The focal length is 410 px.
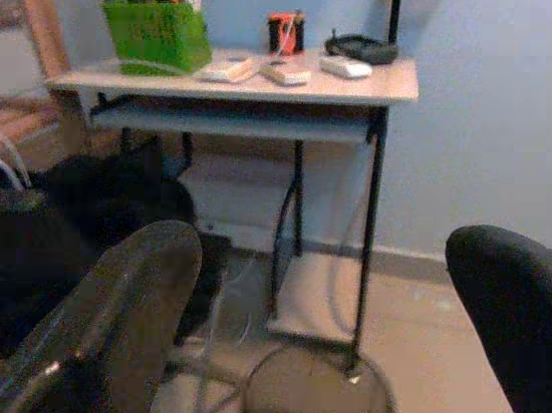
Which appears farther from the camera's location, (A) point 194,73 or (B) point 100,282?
(A) point 194,73

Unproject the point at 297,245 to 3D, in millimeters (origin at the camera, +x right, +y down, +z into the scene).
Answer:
(69, 121, 1287)

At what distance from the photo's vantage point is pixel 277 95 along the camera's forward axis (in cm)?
64.5

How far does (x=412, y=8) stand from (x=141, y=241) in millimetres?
974

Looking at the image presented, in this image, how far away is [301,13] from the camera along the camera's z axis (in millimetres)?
869

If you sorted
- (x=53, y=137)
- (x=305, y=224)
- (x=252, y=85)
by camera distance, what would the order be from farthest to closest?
1. (x=305, y=224)
2. (x=53, y=137)
3. (x=252, y=85)

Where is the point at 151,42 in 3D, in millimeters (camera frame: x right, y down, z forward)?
(-221, -292, 728)

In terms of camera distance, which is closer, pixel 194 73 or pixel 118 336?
pixel 118 336

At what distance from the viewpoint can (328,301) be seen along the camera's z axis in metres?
1.13

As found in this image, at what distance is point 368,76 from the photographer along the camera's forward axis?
2.339ft

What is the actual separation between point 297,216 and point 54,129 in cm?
67.1

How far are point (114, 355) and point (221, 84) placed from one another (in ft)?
2.21

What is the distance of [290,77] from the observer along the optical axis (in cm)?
66.1

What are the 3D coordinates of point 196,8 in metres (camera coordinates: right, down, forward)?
(-0.146, -0.365, 0.749)

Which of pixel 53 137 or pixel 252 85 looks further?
pixel 53 137

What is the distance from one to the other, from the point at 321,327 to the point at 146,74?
72.7cm

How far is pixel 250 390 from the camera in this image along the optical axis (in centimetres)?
75.5

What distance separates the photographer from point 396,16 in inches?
34.37

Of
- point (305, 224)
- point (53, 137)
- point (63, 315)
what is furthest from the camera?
point (305, 224)

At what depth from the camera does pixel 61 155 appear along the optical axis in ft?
3.18

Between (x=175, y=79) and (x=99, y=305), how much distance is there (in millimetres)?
728

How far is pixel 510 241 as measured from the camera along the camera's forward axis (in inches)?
3.16
